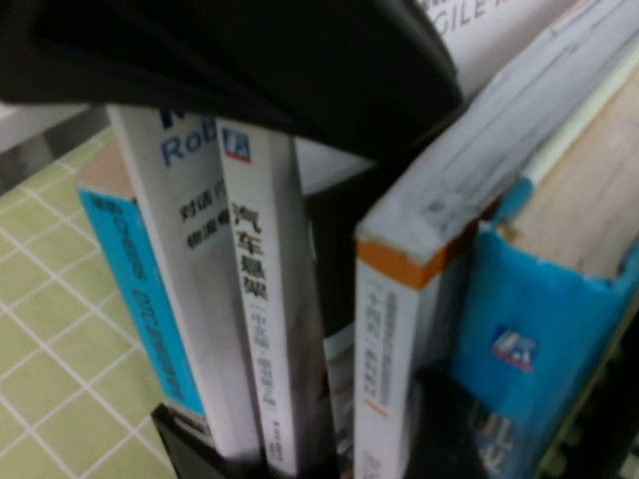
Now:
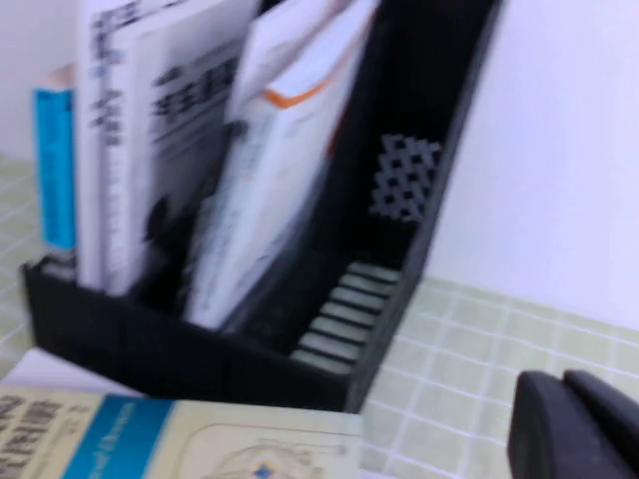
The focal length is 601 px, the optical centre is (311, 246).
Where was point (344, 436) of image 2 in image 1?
out of view
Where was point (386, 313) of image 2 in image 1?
out of view
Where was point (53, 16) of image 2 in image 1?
out of view
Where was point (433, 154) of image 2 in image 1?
out of view
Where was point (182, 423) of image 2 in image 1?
out of view
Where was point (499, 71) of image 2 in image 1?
out of view
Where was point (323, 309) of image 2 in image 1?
out of view
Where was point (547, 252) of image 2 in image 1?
out of view
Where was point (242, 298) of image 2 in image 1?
out of view
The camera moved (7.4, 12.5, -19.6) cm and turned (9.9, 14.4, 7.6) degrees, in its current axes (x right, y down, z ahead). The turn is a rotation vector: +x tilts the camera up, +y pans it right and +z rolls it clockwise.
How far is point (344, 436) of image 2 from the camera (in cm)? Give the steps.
Match in image 1: out of view, so can't triangulate
Depth by eye ≈ 33.2 cm
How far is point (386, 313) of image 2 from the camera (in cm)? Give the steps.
Match in image 1: out of view, so can't triangulate
Depth by eye ≈ 40.5 cm
